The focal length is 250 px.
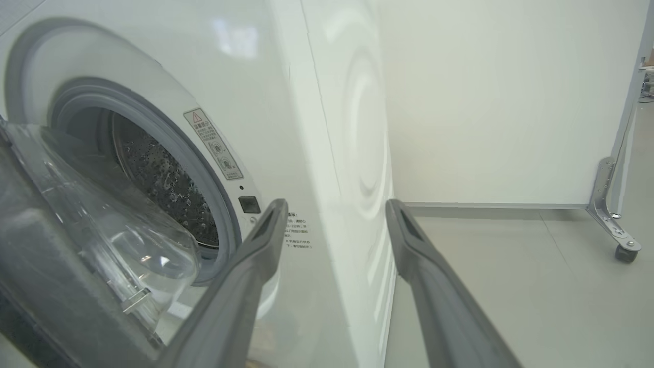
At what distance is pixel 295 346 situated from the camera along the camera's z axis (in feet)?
1.219

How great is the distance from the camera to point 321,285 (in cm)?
28.1

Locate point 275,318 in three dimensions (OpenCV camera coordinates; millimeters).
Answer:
(-69, 163, 347)

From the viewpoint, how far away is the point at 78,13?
0.202 m

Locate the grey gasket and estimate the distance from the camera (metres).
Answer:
[222,204], 0.293 metres

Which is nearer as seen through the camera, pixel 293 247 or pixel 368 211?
pixel 293 247

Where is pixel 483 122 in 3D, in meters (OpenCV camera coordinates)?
(0.445, -0.219, 0.699)

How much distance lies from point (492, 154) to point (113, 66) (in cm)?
85.6

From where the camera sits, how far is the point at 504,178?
75.6 cm

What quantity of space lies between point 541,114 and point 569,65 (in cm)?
12.1

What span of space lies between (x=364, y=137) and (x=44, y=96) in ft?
1.315

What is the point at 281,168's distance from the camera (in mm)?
219

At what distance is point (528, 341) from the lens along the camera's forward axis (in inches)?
20.20

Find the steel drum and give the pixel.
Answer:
[154, 176]

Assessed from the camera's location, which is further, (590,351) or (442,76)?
(442,76)

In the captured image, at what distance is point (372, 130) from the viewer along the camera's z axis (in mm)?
434

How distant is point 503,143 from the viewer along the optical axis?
0.711 m

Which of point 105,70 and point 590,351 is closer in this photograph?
point 105,70

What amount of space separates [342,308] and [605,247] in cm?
86.0
